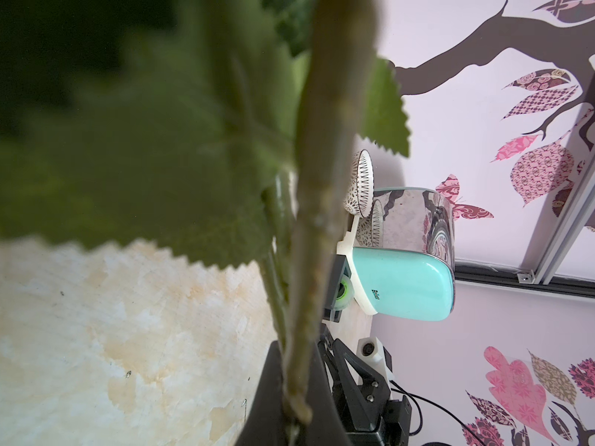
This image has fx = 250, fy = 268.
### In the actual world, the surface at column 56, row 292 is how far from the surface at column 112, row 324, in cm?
3.6 centimetres

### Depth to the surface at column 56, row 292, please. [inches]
5.0 inches

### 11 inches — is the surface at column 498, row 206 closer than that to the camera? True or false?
false

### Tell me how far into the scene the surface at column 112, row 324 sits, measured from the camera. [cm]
15.1 centimetres

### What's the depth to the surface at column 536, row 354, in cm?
67.6 centimetres

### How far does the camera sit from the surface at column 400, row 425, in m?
0.276 metres

